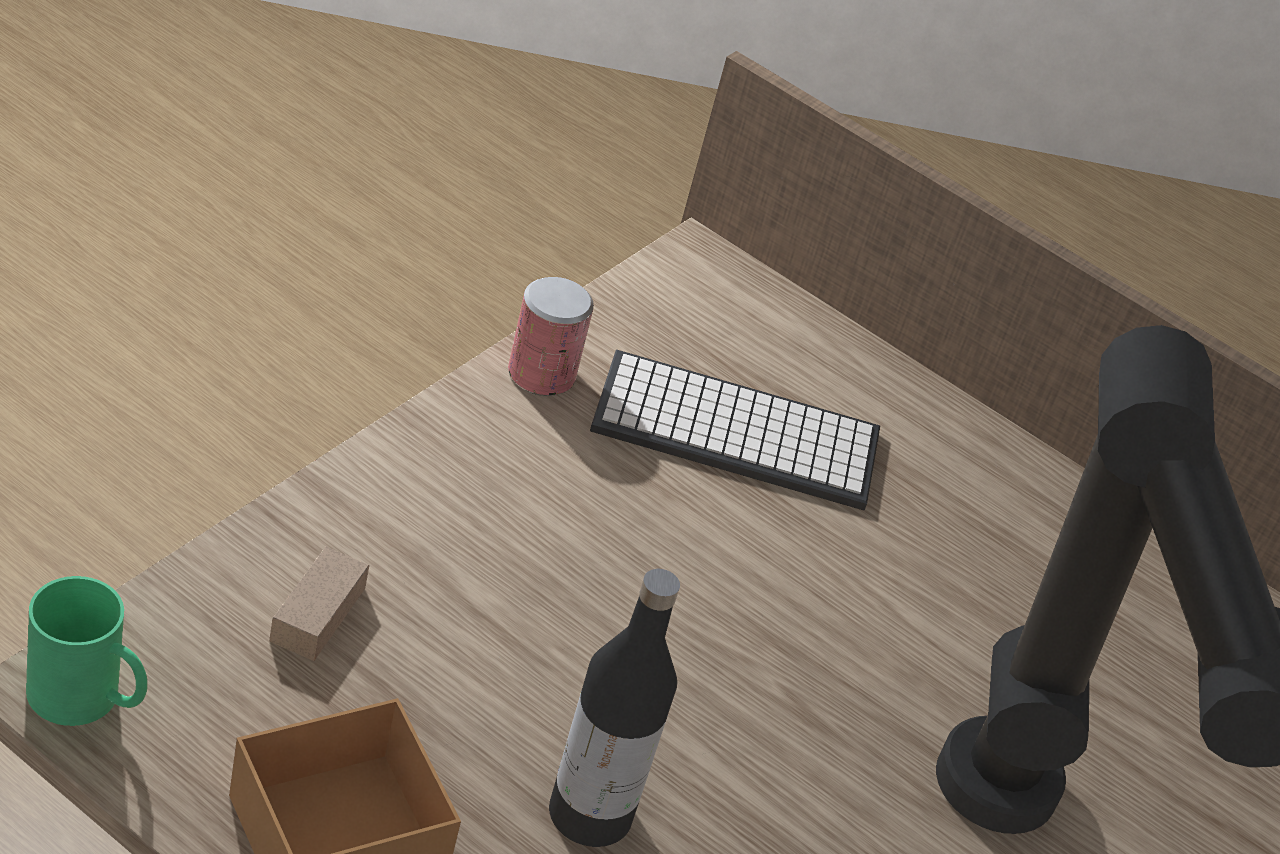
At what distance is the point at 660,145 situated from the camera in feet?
13.72

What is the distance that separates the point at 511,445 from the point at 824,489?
33.1cm

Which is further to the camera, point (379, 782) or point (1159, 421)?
point (379, 782)

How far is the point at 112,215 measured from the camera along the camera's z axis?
12.169 ft

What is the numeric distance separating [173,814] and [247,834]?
66 mm

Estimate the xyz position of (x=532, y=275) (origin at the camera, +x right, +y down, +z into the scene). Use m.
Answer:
(-0.183, -0.259, 3.821)

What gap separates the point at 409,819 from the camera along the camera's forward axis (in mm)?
1942

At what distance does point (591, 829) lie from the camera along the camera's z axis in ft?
6.39

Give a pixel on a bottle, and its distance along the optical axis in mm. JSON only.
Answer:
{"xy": [618, 723], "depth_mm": 1854}

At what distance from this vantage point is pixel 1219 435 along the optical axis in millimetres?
2355

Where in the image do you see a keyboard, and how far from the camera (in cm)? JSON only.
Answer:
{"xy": [737, 429], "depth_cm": 238.5}

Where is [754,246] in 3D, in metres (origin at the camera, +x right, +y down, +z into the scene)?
(0.135, -0.212, 2.635)

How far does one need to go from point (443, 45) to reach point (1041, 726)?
2.61 meters

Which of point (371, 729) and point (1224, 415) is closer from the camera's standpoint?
point (371, 729)

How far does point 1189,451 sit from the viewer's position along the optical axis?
175.7 centimetres

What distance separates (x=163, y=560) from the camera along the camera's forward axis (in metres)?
2.11

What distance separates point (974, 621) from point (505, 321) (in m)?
1.60

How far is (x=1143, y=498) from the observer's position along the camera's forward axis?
1.80 m
